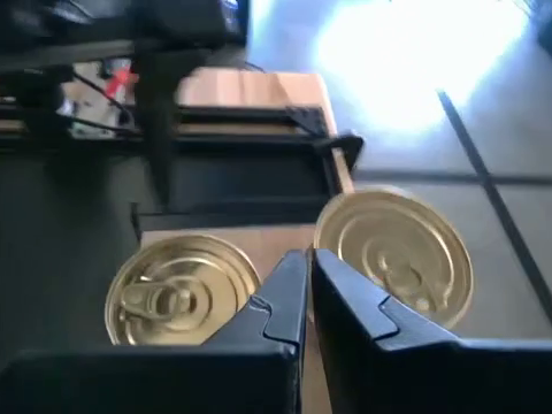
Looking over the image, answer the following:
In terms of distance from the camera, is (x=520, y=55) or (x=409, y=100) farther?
(x=520, y=55)

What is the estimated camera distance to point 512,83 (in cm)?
233.8

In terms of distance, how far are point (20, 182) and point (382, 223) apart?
0.457 meters

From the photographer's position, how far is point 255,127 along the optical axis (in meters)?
0.567

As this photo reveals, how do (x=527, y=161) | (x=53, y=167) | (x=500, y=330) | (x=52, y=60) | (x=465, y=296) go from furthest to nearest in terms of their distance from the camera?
(x=527, y=161) → (x=500, y=330) → (x=53, y=167) → (x=465, y=296) → (x=52, y=60)

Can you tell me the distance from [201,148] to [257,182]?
3.71 inches

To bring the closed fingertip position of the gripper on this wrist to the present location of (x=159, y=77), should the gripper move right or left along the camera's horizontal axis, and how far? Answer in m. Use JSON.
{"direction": "left", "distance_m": 0.064}

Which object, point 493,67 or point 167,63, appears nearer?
point 167,63

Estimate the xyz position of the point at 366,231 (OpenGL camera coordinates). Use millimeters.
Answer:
(50, -14, -205)

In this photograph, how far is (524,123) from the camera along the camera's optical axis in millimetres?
2110

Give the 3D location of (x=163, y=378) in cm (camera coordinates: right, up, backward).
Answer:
(-1.0, -1.6, -3.4)

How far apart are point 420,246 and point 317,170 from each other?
34.3 centimetres

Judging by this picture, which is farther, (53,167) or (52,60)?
(53,167)

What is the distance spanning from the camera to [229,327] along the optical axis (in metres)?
0.063

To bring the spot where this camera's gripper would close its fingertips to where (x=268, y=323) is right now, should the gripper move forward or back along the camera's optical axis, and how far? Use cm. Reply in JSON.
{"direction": "back", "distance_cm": 4.5}

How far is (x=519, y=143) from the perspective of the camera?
1.993 m

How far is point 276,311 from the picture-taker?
68mm

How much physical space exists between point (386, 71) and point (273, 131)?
189.7cm

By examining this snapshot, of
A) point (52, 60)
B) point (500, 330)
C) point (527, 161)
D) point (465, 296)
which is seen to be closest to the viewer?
point (52, 60)

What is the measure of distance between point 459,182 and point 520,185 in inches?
13.20

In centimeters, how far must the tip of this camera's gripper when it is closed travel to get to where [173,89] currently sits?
11.3

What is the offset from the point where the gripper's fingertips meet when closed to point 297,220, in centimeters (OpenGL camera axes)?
(1.6, 0.1, -37.3)

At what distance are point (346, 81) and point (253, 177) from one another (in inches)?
69.29

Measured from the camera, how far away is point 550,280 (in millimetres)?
1491

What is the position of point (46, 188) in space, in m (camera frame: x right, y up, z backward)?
(-0.284, 0.023, -0.464)

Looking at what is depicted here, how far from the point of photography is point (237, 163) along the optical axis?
1.733ft

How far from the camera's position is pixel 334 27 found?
2420mm
